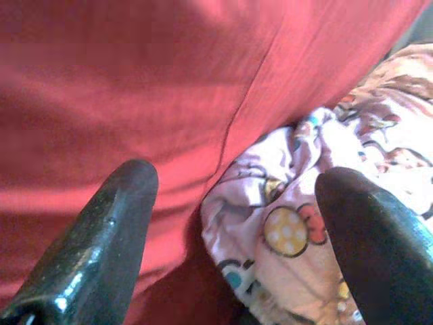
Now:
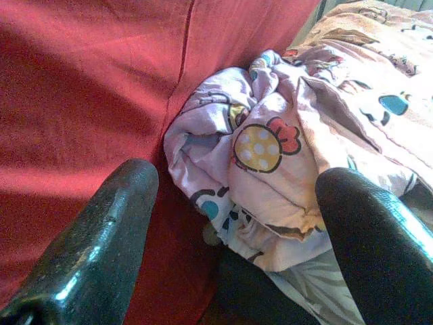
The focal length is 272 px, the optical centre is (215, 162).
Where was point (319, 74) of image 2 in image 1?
[370, 135]
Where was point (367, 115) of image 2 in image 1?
hidden
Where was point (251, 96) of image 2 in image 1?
[290, 167]
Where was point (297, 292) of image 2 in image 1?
out of view
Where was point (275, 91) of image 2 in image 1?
[315, 164]
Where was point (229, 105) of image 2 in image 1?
[266, 180]
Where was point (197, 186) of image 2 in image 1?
[225, 254]
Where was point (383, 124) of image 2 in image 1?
[428, 217]
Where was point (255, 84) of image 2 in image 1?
[296, 154]
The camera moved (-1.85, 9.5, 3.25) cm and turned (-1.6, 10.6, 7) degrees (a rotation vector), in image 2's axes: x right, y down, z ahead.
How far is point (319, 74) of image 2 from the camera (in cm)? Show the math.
Match in image 1: (370, 135)
Lens distortion: small
With the camera's turn undone = (370, 135) rotated by (1.6, -10.6, -7) degrees = (305, 115)
Parallax in y = 115 − 74 = 41 px
Pixels from centre = 115 − 162 = -47 px
Depth = (focal length × move down − pixels from centre × move ahead) ÷ parallax = (272 × 9.5 − (-47) × 3.25) ÷ 41 = (2584 − (-152.75)) ÷ 41 = 2736.75 ÷ 41 = 66.8 cm
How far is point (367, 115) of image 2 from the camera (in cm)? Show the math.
Match in image 1: hidden, so can't triangulate
Depth by eye ≈ 39.7 cm
